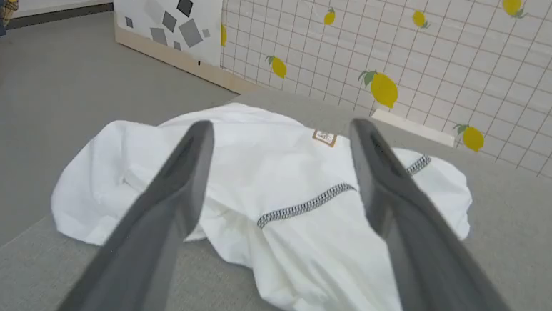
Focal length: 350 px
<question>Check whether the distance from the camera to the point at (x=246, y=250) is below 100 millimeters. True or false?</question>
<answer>false</answer>
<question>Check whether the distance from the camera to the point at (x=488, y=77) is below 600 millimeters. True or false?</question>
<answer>false</answer>
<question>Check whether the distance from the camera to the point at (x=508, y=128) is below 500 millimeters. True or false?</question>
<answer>false</answer>
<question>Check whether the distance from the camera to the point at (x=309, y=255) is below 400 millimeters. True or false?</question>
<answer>true</answer>
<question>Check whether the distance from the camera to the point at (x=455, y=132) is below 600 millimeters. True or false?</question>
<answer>false</answer>
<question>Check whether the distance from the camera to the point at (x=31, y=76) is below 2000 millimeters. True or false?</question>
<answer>true</answer>
